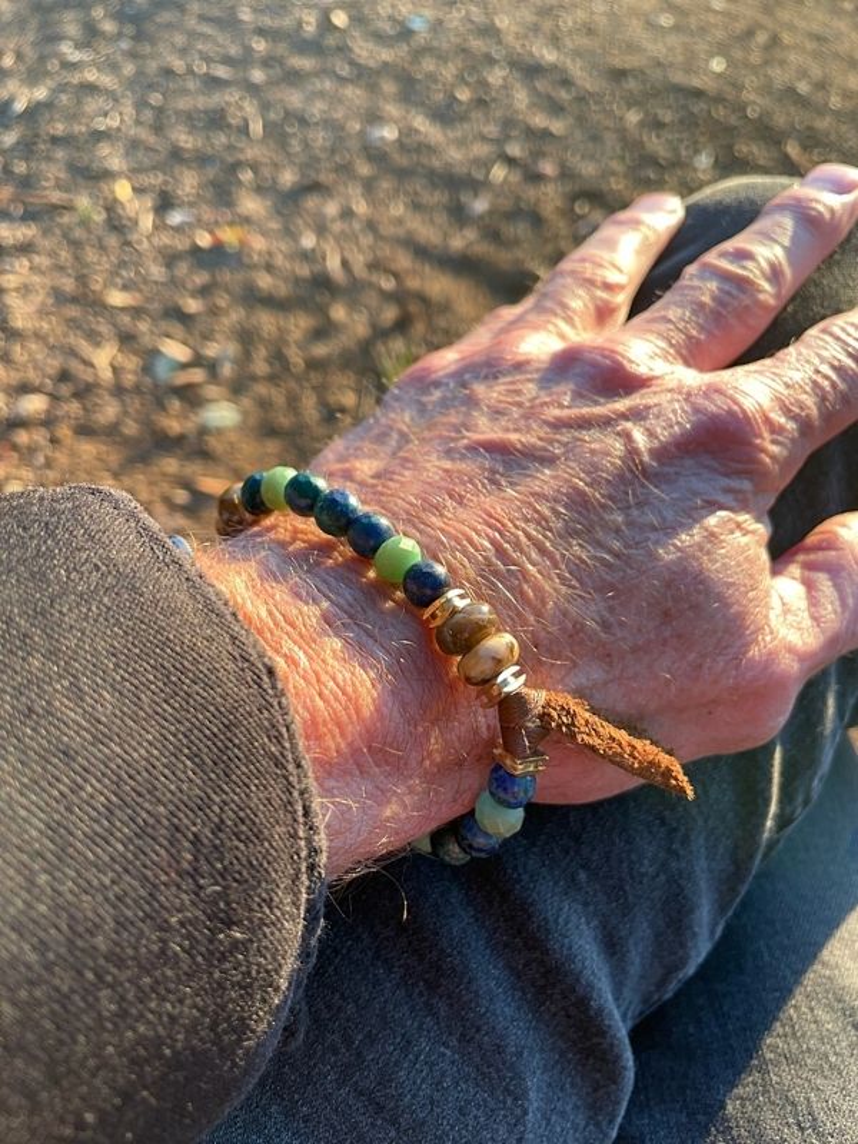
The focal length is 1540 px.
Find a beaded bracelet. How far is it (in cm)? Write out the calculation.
Pixel: (469, 649)
Edges: (272, 469), (688, 795)
Span in the image = sqrt((688 - 272)**2 + (795 - 469)**2) = 529 px
Actual span ~ 8.7 cm
Distance from the camera = focal length * actual span / span in the image = 1540 * 8.7 / 529 = 25.3 cm
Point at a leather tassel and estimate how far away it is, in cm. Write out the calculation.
Pixel: (605, 740)
Edges: (519, 692), (692, 787)
Span in the image = sqrt((692 - 519)**2 + (787 - 692)**2) = 197 px
Actual span ~ 3.2 cm
Distance from the camera = focal length * actual span / span in the image = 1540 * 3.2 / 197 = 25.0 cm
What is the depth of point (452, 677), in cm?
25.8
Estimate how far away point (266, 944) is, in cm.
21.6
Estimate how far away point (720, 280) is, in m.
0.301
